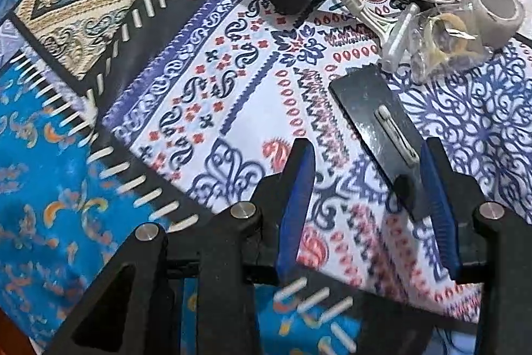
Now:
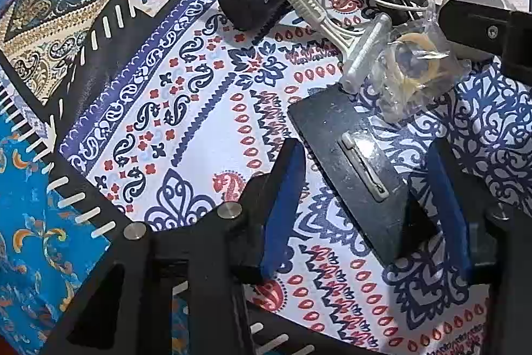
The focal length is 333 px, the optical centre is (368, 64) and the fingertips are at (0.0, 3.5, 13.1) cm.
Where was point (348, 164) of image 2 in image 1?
[383, 133]
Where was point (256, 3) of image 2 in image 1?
out of view
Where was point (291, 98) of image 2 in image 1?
[331, 76]
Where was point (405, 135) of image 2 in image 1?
[430, 111]
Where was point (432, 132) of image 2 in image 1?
[453, 109]
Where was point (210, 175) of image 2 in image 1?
[259, 143]
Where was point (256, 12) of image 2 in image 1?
out of view
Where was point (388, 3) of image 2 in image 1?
out of view
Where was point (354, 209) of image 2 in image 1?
[389, 172]
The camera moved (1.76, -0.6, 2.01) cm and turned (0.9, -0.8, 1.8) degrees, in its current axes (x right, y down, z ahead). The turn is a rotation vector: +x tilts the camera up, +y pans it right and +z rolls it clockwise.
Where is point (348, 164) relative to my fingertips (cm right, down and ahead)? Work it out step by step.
Match in image 1: (383, 133)
Lens distortion: small
With the camera's turn undone = (383, 133) rotated by (-0.9, 0.8, -1.8) degrees = (390, 138)
Parallax in x = 390 - 348 = 42 px
Pixels from centre = 390 - 368 = 22 px
Depth = (focal length × move right - pixels from centre × move ahead) / parallax = (333 × 1.76 - 22 × 2.01) / 42 = (586.08 - 44.22) / 42 = 541.86 / 42 = 12.9 cm
Right of the camera = (x - centre x) × depth / focal length = (348 - 368) × 12.9 / 333 = -0.8 cm
Down from the camera = (y - centre y) × depth / focal length = (164 - 64) × 12.9 / 333 = 3.9 cm
Offset = (right, down, depth) - fingertips = (-0.8, 3.9, 12.9) - (0.0, 3.5, 13.1) = (-0.8, 0.4, -0.2) cm
Between the fingers? yes
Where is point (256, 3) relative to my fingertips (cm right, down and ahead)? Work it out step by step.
Match in image 1: out of view, so can't triangulate
Estimated depth ≈ 13.6 cm
Right of the camera ≈ -4.8 cm
Down from the camera ≈ -2.6 cm
Offset = (right, down, depth) - fingertips = (-4.8, -2.6, 13.6) - (0.0, 3.5, 13.1) = (-4.8, -6.1, 0.5) cm
Between the fingers? no
